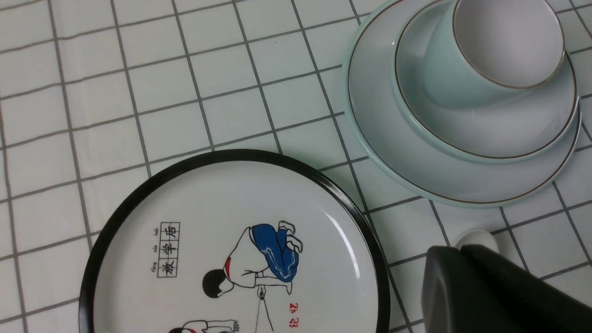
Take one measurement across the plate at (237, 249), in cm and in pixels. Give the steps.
Physical size ≈ 17.7 cm
Edges: (96, 241), (376, 241)
Apparent size = 376 − 96 = 280 px
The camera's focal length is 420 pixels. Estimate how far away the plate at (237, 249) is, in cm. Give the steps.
Depth = focal length × physical size ÷ apparent size = 420 × 17.7 ÷ 280 = 26.6 cm
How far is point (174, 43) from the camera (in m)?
0.331
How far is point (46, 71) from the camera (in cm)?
31.6
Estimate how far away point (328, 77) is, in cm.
33.1
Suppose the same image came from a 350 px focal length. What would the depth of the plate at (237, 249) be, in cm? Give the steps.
Depth = focal length × physical size ÷ apparent size = 350 × 17.7 ÷ 280 = 22.1 cm
